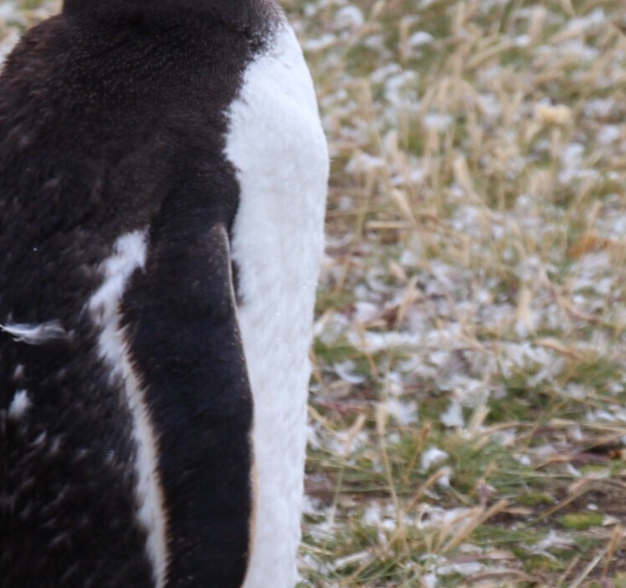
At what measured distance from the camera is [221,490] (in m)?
8.71

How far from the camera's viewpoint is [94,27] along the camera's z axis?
9.43 metres

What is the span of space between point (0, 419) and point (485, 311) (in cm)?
513

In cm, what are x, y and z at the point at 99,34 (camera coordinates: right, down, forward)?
(-52, -63, 940)

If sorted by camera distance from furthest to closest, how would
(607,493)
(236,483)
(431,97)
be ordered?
(431,97)
(607,493)
(236,483)

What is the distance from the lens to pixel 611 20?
17646 millimetres

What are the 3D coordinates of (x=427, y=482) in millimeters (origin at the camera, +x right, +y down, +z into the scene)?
(354, 584, 11986)

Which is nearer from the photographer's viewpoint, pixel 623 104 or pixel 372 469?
pixel 372 469

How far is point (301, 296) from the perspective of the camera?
944cm

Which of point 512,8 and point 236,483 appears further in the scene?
point 512,8

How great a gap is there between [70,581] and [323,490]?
3196 millimetres

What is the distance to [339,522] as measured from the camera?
11791mm

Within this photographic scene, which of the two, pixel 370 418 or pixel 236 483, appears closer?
pixel 236 483

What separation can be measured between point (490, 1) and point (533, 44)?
991 millimetres

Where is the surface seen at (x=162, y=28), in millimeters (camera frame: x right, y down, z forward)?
(-363, -640, 9303)

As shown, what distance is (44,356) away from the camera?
29.0 ft

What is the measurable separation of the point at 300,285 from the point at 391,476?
2.59 meters

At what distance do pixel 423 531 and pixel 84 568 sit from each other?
100 inches

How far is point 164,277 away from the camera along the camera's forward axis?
8752 millimetres

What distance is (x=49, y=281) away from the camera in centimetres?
885

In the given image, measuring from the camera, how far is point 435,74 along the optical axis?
1679 cm

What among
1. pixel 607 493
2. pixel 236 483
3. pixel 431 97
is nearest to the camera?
pixel 236 483

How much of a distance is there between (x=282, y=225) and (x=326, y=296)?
494 cm
